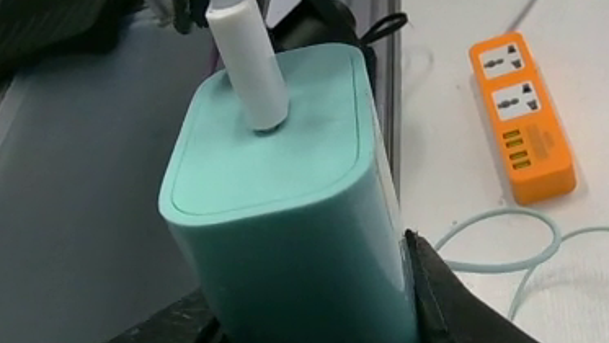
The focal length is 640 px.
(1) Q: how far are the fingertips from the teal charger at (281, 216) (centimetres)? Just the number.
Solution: 6.7
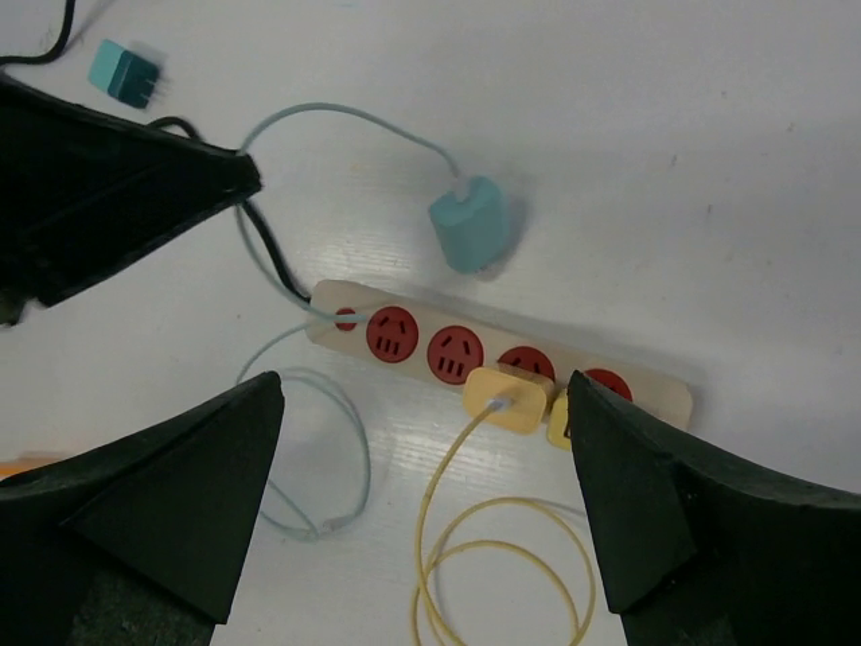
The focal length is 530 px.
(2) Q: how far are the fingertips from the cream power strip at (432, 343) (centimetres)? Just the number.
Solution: 18.6
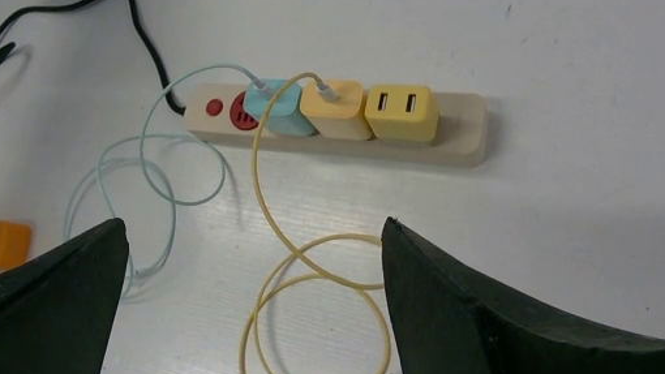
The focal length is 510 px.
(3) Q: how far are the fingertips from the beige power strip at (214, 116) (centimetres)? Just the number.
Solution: 30.4
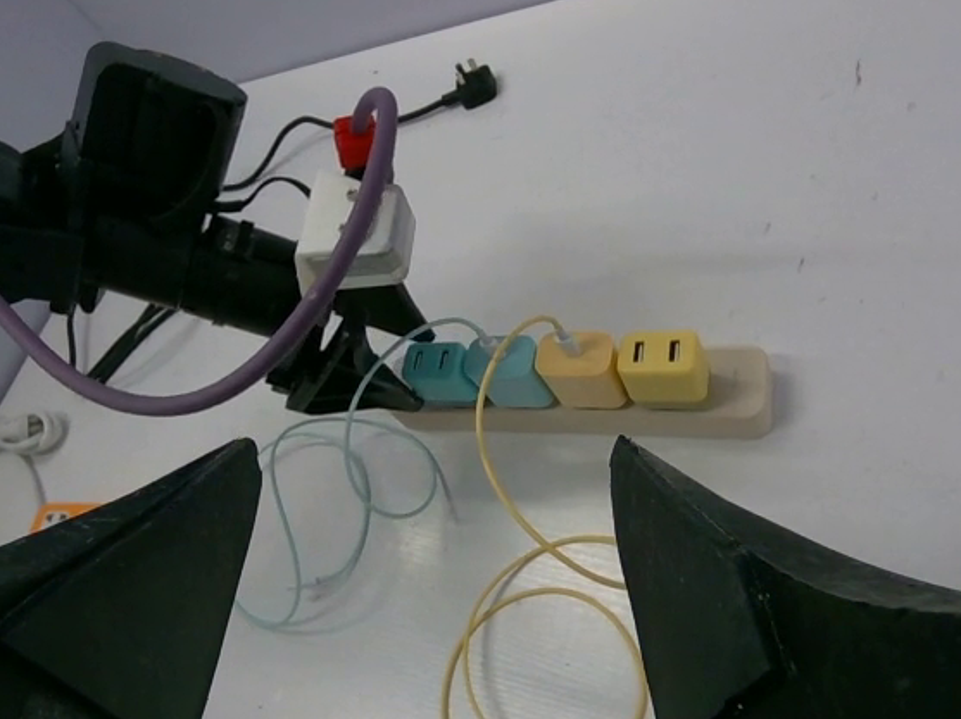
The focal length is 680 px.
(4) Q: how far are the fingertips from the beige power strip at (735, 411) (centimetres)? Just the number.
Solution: 26.2
